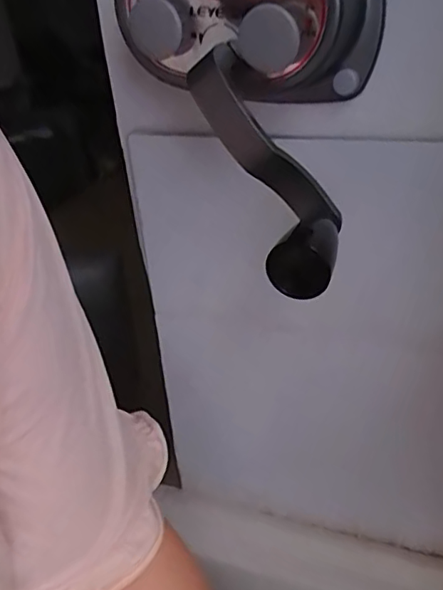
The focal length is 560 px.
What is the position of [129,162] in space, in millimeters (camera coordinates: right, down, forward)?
(-65, -93, 394)

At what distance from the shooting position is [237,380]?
466 millimetres

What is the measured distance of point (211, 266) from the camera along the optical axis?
1.303 ft

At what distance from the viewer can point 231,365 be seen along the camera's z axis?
1.504ft

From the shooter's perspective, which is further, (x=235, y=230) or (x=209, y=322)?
(x=209, y=322)

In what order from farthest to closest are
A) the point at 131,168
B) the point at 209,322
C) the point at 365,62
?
the point at 209,322
the point at 131,168
the point at 365,62

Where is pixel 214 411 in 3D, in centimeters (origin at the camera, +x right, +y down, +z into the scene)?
(-0.6, 10.3, 49.5)

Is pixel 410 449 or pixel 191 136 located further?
pixel 410 449

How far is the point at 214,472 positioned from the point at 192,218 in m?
0.263

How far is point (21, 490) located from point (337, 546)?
311 mm

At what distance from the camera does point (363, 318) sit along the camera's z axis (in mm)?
379

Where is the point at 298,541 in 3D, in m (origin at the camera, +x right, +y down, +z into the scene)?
(0.068, 0.220, 0.498)

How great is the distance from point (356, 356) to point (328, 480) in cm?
14.2

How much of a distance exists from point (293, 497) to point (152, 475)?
18.9cm

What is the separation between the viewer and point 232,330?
434mm

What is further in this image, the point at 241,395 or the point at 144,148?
the point at 241,395

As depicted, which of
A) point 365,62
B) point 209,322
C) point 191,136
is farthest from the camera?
point 209,322

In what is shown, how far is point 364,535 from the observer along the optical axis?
490 millimetres

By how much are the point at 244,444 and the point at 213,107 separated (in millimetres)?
322

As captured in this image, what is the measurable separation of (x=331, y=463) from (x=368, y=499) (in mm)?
45

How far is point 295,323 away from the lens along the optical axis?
404 millimetres

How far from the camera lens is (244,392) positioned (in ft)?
1.545

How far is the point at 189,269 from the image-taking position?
41.1 centimetres
